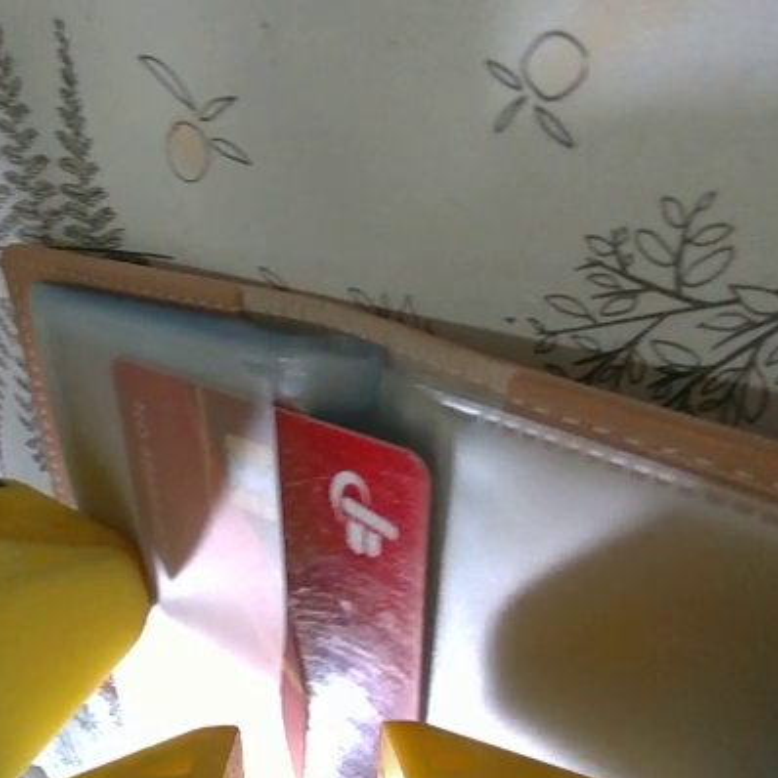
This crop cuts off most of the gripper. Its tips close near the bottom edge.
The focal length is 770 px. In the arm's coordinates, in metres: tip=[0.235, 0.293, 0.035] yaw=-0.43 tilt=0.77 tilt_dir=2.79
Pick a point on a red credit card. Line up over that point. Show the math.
Red credit card: at (350, 558)
Going straight down, the gripper lands at: (384, 696)
Offset right in the picture: about -0.005 m
Offset up in the picture: about 0.021 m
Picture right, in the arm's axes = (cos(yaw), sin(yaw)) = (cos(-0.43), sin(-0.43)) = (0.909, -0.417)
Picture up, in the arm's axes = (-sin(yaw), cos(yaw)) = (0.417, 0.909)
Move = offset right * picture right + offset up * picture up = -0.005 * (0.909, -0.417) + 0.021 * (0.417, 0.909) = (0.004, 0.021) m
Target = tip + move = (0.235, 0.293) + (0.004, 0.021) = (0.239, 0.314) m
Length of the move = sqrt(0.004^2 + 0.021^2) = 0.021 m
Already lined up (within 0.02 m)? 0.021 >= 0.02, so no
